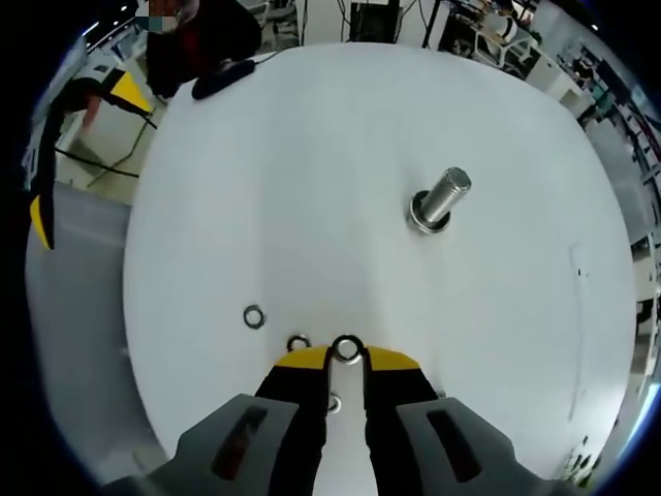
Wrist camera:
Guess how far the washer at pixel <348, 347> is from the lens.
Judging by eye, the washer at pixel <348, 347> is 12.3 centimetres from the camera.
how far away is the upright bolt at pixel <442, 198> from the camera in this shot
The distance between the lens and the upright bolt at pixel <442, 198> is 12.6 centimetres.
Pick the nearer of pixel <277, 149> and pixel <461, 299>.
Between pixel <277, 149> and pixel <461, 299>, the one more in the foreground is pixel <461, 299>.
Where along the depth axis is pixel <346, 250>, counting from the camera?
Pixel <346, 250> appears at a camera distance of 17.0 centimetres.
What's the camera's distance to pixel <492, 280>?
Pixel <492, 280> is at a depth of 16.3 centimetres.
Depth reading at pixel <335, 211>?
From the lens, pixel <335, 211> is about 17.8 centimetres away.
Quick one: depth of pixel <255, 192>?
The distance from the camera to pixel <255, 192> is 18.3 centimetres.
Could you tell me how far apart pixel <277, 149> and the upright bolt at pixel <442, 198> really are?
The segment joining pixel <277, 149> and the upright bolt at pixel <442, 198> has a length of 15.9 centimetres.
